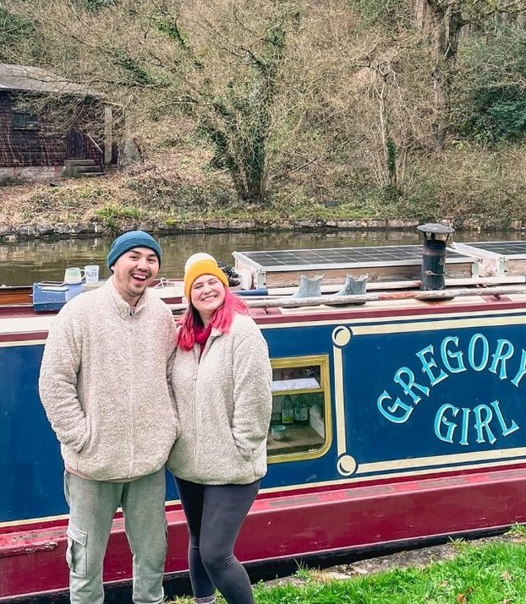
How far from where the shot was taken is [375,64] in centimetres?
2253

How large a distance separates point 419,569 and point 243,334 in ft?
6.32

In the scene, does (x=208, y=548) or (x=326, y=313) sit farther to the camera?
(x=326, y=313)

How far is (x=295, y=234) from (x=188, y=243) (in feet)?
9.65

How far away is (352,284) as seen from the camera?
4926 millimetres

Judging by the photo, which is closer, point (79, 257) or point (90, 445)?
point (90, 445)

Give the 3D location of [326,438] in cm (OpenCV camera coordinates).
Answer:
(37, 79, 471)

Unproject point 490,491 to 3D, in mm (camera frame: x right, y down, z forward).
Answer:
(1369, 1141, 4851)

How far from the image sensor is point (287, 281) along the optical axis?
541 centimetres

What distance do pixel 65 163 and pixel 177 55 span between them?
27.6 ft

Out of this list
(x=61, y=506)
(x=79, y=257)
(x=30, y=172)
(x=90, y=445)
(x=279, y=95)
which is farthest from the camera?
(x=30, y=172)

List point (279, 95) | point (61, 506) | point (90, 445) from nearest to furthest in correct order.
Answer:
point (90, 445) → point (61, 506) → point (279, 95)

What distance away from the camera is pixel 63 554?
4.28 meters

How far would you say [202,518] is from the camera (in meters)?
3.30

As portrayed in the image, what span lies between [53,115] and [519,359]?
81.9 feet

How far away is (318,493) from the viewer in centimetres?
471

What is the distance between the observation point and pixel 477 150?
2535 centimetres

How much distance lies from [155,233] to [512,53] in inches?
507

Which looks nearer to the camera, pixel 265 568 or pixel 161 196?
pixel 265 568

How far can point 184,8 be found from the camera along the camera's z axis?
22717 mm

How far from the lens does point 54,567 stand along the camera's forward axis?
4.31m

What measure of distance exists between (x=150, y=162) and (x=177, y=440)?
25.0 metres

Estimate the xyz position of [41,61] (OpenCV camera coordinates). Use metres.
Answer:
(-7.49, -8.18, 27.76)
